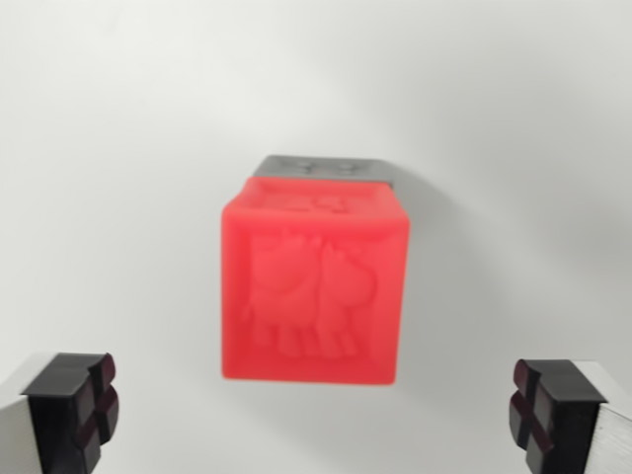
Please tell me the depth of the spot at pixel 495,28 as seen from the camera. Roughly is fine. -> 225 millimeters
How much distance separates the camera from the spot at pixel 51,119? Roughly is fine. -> 240 millimeters
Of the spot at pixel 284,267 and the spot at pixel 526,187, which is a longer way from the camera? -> the spot at pixel 526,187
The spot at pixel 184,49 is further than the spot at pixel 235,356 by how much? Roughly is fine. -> 74 millimeters
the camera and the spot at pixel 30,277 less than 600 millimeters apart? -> yes
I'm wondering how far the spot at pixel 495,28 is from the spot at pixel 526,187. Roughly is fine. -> 75 millimeters
